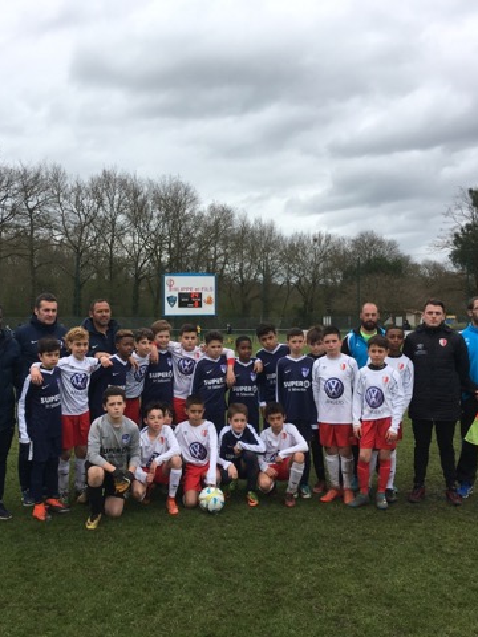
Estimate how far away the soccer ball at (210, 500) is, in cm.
509.4
